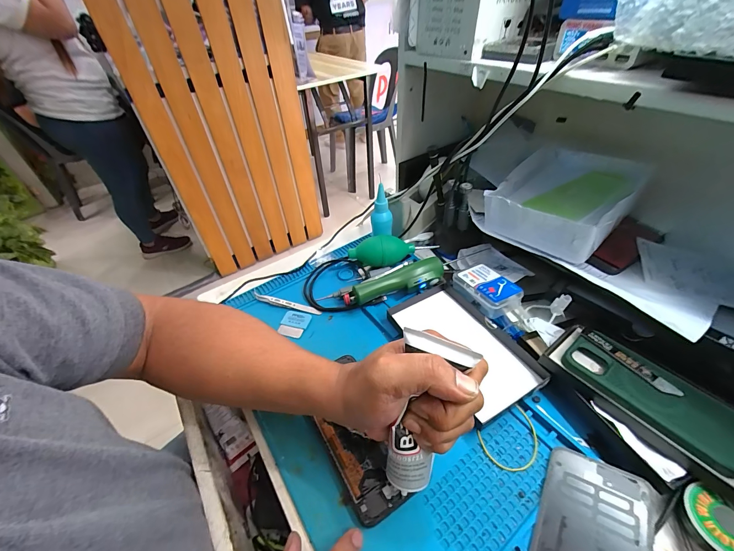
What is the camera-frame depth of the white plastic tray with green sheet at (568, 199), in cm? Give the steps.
Opposite edges: (484, 193), (640, 193)
Actual size across the line of sight ≈ 21.2 cm
Size in the image = 640 − 484 = 156 px
Focal length ≈ 320 px
Depth = focal length × actual size ÷ size in the image = 320 × 21.2 ÷ 156 = 43.5 cm
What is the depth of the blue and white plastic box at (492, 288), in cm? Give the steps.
Opposite edges: (466, 269), (512, 310)
Actual size across the line of sight ≈ 8.4 cm
Size in the image = √((512 − 466)² + (310 − 269)²) = 62 px
Depth = focal length × actual size ÷ size in the image = 320 × 8.4 ÷ 62 = 43.4 cm
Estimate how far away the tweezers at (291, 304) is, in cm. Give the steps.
Opposite edges: (253, 296), (321, 313)
Actual size across the line of sight ≈ 10.5 cm
Size in the image = √((321 − 253)² + (313 − 296)²) = 70 px
Depth = focal length × actual size ÷ size in the image = 320 × 10.5 ÷ 70 = 48.0 cm
